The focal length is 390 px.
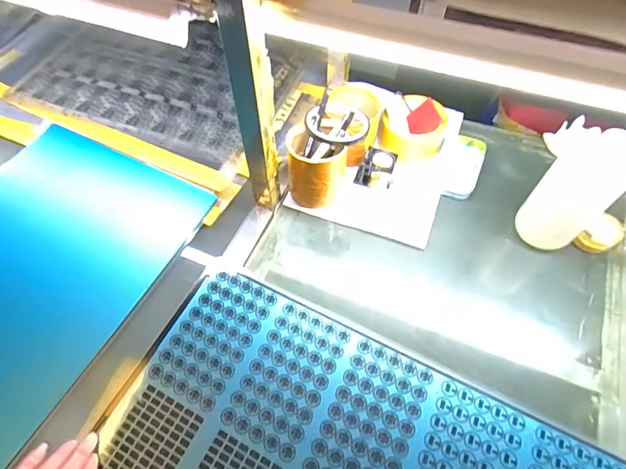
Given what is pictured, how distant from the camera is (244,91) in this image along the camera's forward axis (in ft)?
1.34

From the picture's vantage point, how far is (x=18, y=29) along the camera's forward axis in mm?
842

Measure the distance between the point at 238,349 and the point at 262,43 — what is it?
13.31 inches

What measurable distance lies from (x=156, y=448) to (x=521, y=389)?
410 millimetres

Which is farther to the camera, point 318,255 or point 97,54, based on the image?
point 97,54

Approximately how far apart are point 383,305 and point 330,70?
433mm

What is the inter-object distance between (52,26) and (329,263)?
841 mm

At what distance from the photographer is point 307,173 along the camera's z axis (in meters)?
0.53

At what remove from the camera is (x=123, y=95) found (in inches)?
27.71

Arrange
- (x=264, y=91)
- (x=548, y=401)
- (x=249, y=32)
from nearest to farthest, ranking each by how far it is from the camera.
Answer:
(x=249, y=32), (x=264, y=91), (x=548, y=401)

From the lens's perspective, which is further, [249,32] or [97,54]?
[97,54]

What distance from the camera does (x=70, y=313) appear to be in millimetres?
757

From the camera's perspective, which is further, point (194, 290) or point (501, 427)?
point (194, 290)

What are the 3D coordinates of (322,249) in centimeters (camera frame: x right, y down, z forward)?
(1.2, 2.1, 55.0)

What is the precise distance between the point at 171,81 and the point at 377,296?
0.55 m

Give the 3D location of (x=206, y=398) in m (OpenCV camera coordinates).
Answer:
(-0.121, 0.185, 0.439)

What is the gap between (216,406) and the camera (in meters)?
0.43

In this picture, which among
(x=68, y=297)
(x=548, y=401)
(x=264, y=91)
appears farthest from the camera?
(x=68, y=297)

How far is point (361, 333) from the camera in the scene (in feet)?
1.58

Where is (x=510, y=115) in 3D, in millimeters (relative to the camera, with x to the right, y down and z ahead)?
(619, -373, 1271)

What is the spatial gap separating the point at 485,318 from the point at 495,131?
1.109 ft

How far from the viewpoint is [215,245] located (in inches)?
21.65

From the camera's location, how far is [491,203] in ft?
1.95
